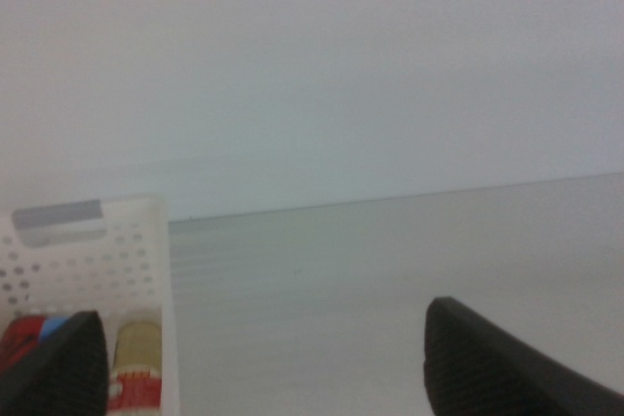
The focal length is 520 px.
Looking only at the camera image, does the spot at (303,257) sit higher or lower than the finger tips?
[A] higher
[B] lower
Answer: [A]
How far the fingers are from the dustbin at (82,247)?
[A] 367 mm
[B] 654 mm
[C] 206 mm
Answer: [A]
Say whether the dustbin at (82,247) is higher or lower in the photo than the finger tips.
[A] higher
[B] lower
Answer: [A]
